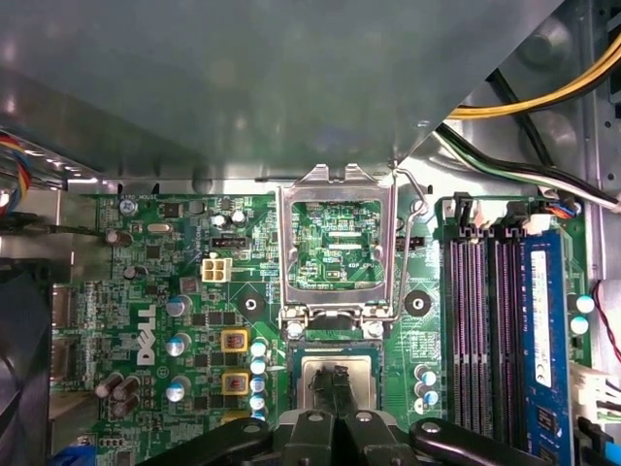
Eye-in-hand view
distant one of the surface at (26,349), the surface at (374,346)	surface at (374,346)
farther one between the surface at (192,387) and the surface at (29,259)	surface at (192,387)
depth of the surface at (408,251) (cm)	17.1
distance between the surface at (29,259) and the surface at (502,446) (cm)	14.0
